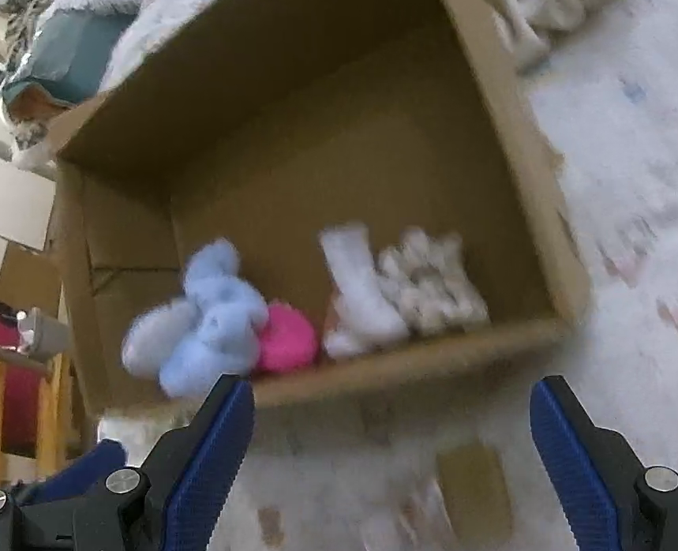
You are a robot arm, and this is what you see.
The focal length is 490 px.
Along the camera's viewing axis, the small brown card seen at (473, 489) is 7.5 inches out.
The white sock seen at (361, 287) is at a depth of 9.3 inches.
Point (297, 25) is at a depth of 9.2 inches.
